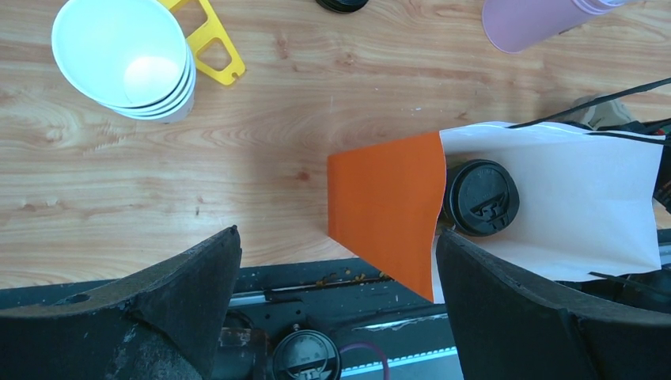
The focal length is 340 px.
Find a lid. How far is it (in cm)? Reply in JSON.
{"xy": [483, 202], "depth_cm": 38.4}
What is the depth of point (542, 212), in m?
0.361
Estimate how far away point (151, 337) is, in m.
0.077
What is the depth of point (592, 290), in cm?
57.2
